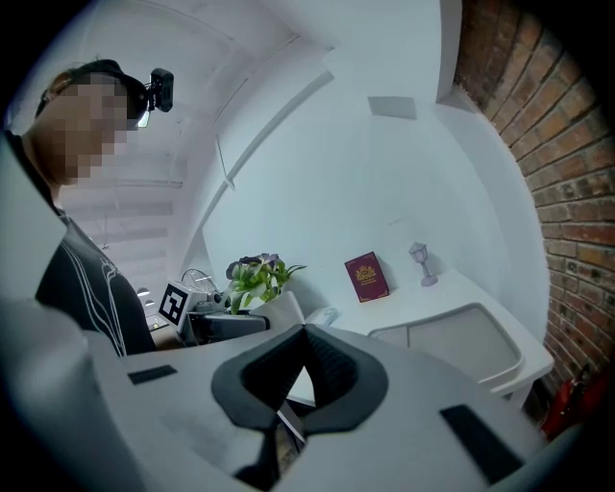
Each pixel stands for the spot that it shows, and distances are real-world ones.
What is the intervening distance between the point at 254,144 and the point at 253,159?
129 mm

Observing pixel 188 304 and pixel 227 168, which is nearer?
pixel 188 304

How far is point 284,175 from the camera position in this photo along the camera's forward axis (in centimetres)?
90.8

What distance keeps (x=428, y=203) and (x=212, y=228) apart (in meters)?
1.97

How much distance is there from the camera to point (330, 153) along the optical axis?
730mm

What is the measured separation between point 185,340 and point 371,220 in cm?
75.9

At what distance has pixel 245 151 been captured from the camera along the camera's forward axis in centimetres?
103.9

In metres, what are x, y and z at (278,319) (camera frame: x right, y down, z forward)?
(-0.040, 0.097, 0.179)

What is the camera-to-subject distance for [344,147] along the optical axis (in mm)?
684

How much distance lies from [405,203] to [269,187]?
2.850 ft

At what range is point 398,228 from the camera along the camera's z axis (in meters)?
0.61

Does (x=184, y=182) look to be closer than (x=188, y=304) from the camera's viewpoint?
No

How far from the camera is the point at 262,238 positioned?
1.08 m

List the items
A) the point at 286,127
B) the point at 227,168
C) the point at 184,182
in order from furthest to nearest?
1. the point at 184,182
2. the point at 227,168
3. the point at 286,127

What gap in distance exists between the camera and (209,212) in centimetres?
154.8

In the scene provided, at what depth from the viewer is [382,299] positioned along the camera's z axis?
1.967 ft

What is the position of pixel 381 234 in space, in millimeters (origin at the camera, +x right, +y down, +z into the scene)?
(353, -58, 651)
